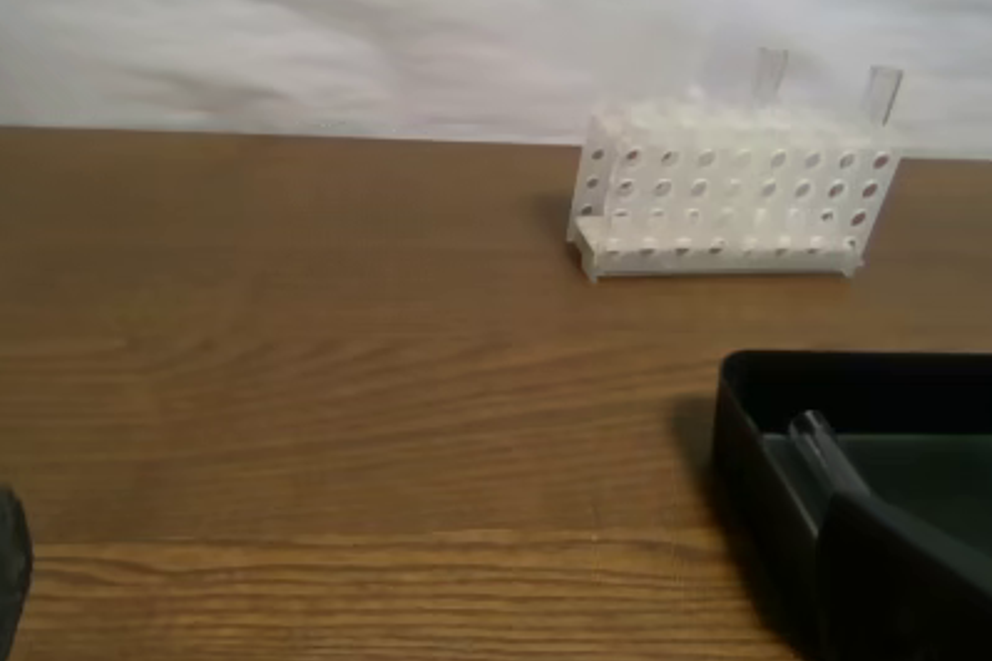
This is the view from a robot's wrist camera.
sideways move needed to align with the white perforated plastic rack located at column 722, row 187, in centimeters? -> 16.4 centimeters to the right.
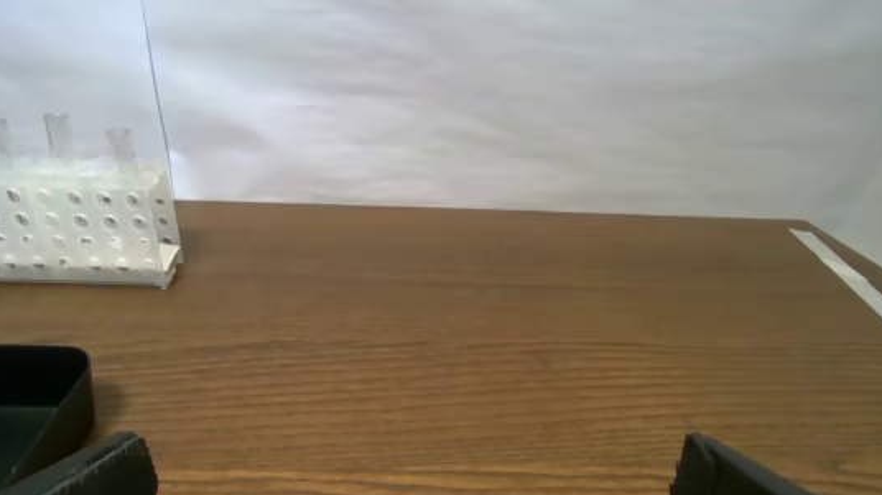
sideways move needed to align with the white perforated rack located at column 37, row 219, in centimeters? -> 30.8 centimeters to the left.
